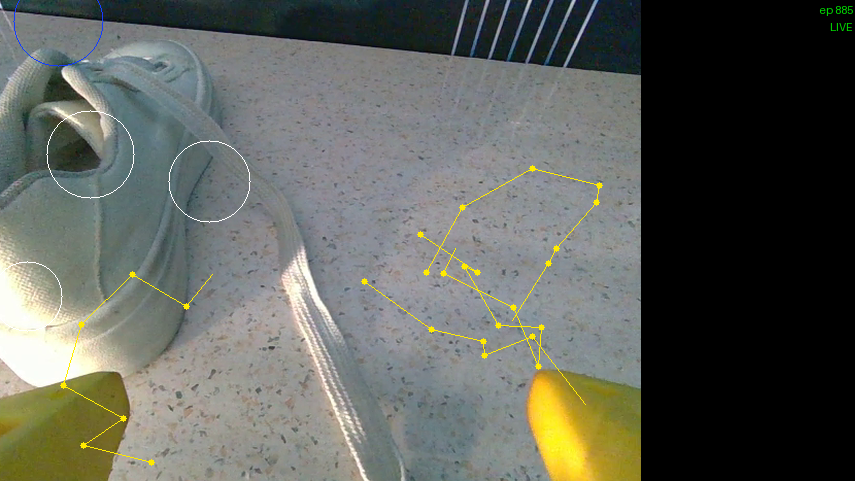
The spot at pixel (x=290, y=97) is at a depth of 34cm.
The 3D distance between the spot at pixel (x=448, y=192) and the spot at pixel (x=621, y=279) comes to 11cm.
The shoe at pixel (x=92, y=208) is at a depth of 14cm.
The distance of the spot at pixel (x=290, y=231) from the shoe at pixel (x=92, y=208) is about 11cm.
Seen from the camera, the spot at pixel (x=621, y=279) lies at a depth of 22cm.
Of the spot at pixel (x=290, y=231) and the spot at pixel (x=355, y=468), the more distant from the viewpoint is the spot at pixel (x=290, y=231).
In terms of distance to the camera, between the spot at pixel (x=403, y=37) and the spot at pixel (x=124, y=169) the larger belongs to the spot at pixel (x=403, y=37).
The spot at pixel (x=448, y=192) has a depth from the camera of 26cm.
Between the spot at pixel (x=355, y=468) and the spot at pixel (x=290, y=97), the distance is 28cm.
